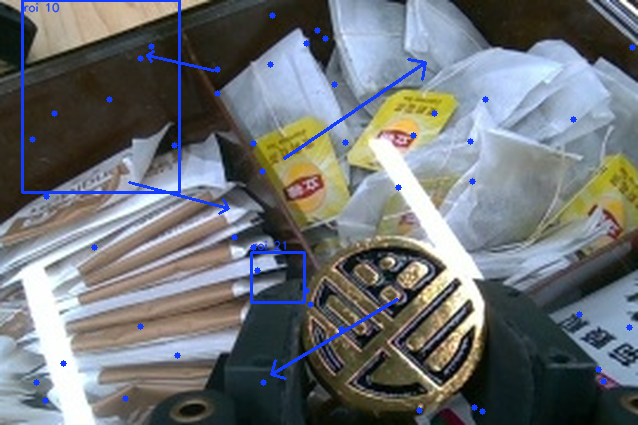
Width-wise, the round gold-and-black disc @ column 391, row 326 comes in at three centimetres.
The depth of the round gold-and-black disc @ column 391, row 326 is nine centimetres.
